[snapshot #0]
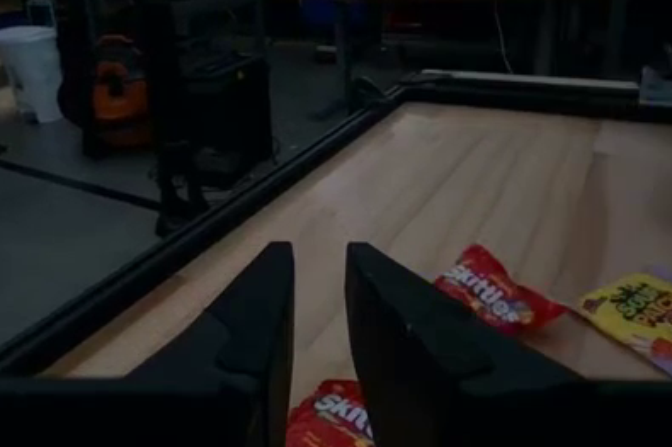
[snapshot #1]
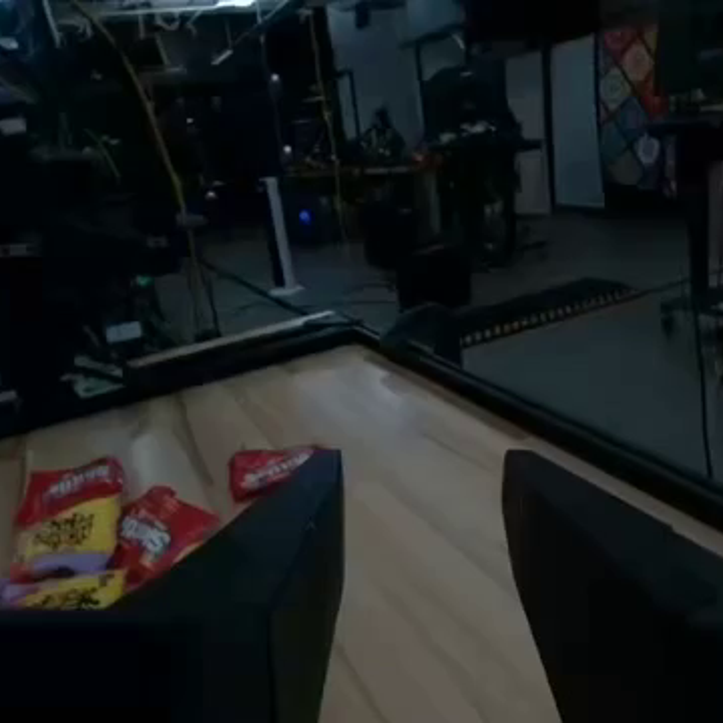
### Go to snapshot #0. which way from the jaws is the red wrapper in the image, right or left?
right

